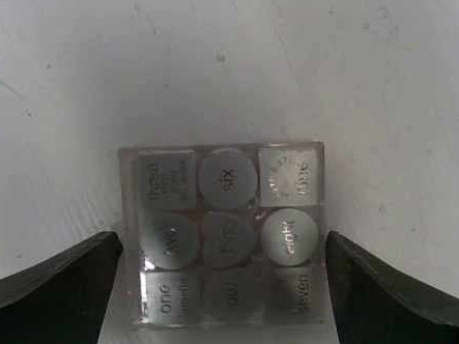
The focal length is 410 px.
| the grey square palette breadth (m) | 0.066 |
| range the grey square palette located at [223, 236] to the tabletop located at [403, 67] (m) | 0.087 |
